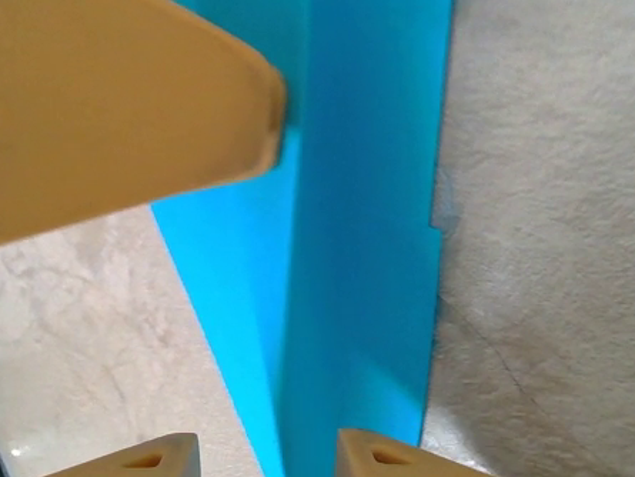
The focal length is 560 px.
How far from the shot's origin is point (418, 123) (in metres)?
0.101

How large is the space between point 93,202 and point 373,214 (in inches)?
2.30

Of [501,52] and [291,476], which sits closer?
[501,52]

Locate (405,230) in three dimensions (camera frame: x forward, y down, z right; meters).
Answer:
(0.104, -0.001, 0.016)

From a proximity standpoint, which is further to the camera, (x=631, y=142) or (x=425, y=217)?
(x=425, y=217)

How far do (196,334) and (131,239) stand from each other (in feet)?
0.145

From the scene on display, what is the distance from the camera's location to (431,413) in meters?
0.104

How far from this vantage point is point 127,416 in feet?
0.634

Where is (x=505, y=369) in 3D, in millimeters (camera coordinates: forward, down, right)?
(94, 21, 30)

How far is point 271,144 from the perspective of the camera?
0.079m

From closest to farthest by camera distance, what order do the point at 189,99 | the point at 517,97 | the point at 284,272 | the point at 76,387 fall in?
1. the point at 189,99
2. the point at 517,97
3. the point at 284,272
4. the point at 76,387

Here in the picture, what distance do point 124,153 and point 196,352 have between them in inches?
4.11

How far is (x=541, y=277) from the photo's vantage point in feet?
0.292

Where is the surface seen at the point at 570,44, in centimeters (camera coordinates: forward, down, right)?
(8.4, -2.7, 3.6)

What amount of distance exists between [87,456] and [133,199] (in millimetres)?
197

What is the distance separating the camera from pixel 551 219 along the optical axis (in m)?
0.087

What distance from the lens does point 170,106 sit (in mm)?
65

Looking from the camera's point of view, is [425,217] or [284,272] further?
[284,272]

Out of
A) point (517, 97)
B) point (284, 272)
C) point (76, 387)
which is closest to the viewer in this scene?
point (517, 97)

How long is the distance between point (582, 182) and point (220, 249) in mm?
88

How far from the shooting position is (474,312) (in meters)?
0.097

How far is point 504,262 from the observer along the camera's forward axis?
0.304ft

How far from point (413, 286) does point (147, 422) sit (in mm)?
120
